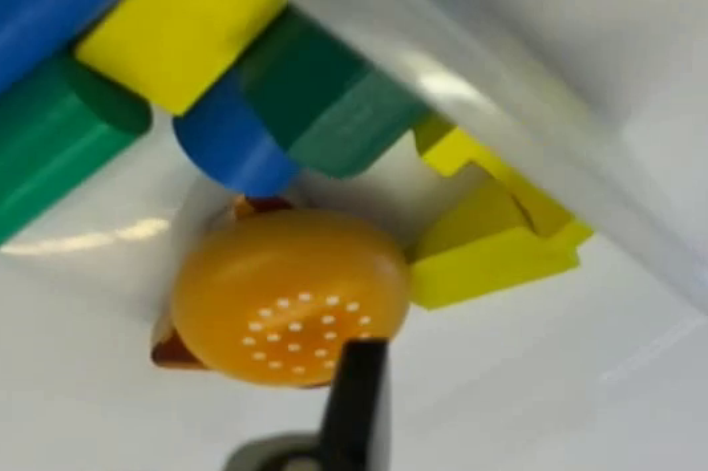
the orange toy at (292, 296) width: 66 millimetres.
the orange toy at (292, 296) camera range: 260 millimetres.
